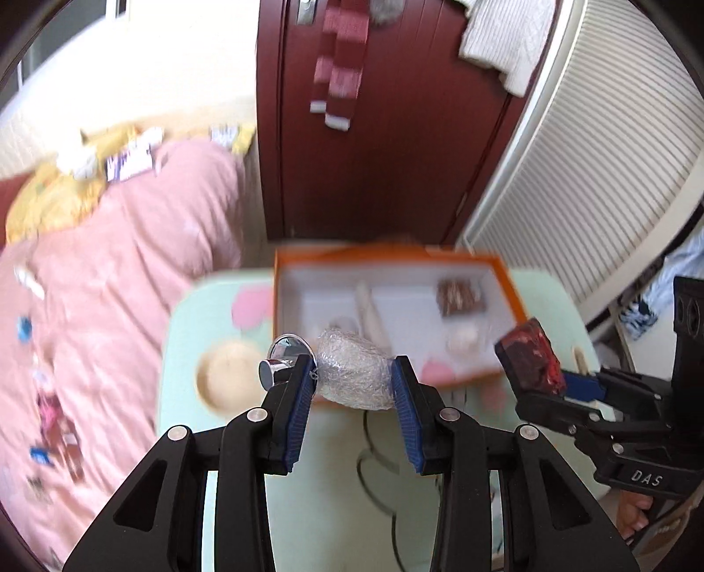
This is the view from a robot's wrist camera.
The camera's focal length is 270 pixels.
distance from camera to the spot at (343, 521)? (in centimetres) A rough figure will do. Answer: I'd estimate 17 cm.
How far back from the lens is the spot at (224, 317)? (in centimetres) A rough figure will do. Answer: Its depth is about 26 cm.
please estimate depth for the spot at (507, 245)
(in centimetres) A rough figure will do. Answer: Somewhere near 82 cm.
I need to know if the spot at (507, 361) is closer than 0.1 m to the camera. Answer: Nope.
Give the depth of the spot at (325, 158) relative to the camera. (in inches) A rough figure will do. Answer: That's 30 in.
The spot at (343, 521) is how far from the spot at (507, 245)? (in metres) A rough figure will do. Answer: It's about 0.93 m.
